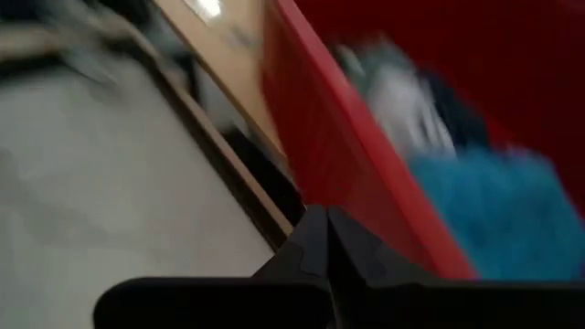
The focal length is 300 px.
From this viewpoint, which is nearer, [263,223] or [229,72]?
[263,223]

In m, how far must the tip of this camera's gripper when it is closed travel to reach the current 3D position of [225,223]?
0.311

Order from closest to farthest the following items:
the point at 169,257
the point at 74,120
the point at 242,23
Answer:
the point at 169,257 → the point at 74,120 → the point at 242,23

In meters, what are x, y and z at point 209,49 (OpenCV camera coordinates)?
(-0.179, -0.249, 0.631)

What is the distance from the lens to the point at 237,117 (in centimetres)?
53.5

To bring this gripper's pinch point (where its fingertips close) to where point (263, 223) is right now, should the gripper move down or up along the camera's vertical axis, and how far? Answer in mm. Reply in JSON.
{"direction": "down", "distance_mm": 59}

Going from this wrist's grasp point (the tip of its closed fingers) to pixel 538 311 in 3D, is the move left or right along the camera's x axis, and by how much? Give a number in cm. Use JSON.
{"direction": "right", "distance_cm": 1.8}

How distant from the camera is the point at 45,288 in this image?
0.320 m

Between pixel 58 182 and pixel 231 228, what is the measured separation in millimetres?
256

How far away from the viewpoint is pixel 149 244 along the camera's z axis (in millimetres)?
367

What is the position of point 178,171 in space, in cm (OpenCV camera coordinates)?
(-17.4, 0.8, 44.8)

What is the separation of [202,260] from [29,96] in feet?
1.513

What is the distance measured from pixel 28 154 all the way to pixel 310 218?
0.528 m

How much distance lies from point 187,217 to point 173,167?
95 millimetres

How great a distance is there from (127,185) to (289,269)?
43.0cm

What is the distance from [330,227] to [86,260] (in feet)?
1.227

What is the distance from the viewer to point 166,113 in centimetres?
53.1

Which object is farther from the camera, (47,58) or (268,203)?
(47,58)

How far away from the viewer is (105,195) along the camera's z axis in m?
0.407

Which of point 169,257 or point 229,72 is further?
point 229,72

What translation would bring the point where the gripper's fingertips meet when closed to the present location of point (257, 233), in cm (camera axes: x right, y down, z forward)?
(-5.8, 7.1, 28.2)

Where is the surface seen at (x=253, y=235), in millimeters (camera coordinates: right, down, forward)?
(-52, 91, 390)

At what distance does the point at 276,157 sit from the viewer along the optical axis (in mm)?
466

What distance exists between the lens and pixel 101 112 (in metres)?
0.515

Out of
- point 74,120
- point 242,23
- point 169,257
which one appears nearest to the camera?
point 169,257

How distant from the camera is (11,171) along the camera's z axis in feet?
1.352

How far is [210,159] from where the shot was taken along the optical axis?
471 millimetres
